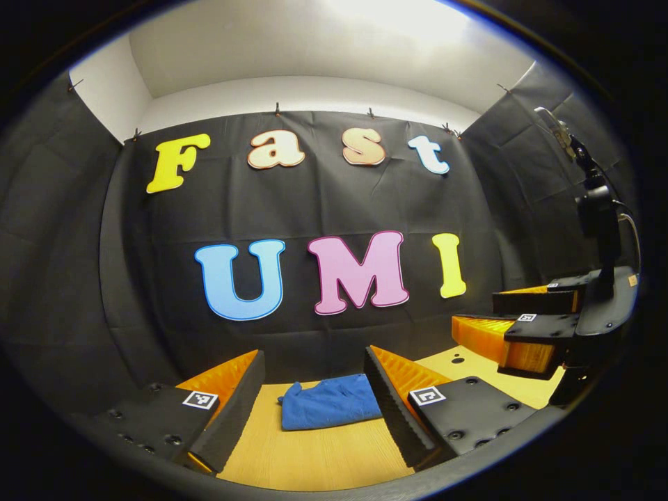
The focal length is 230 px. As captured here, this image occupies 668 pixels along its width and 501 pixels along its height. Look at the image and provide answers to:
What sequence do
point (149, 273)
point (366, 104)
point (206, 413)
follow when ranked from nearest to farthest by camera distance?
point (206, 413) → point (149, 273) → point (366, 104)

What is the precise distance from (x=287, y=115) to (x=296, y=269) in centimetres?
79.2

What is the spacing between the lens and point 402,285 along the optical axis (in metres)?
0.81

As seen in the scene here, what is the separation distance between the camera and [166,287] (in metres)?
0.68

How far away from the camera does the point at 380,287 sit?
2.597 feet

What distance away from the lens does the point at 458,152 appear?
3.125 ft

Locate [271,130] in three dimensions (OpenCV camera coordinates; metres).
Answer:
(-0.256, -0.601, 0.814)

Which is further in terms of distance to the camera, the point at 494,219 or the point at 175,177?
the point at 494,219

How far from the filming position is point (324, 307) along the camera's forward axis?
0.76 metres

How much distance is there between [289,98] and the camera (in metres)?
0.86

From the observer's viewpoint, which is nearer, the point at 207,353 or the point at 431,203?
the point at 207,353

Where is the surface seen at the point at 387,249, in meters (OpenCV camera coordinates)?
(0.199, -0.005, 0.812)

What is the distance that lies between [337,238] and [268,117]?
2.333 feet

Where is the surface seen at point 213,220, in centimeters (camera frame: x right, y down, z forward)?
(-44.7, -13.0, 73.6)

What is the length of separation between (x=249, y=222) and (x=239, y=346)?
53.0 centimetres

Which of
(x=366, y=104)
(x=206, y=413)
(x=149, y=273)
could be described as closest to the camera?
(x=206, y=413)

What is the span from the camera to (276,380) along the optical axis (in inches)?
27.54

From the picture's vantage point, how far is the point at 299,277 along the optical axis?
0.76 meters

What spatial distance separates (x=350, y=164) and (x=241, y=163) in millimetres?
440

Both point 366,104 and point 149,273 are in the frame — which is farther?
point 366,104

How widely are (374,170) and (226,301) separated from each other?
816mm

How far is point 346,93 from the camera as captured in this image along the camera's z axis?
2.998 feet

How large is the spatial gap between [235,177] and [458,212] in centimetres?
97.0
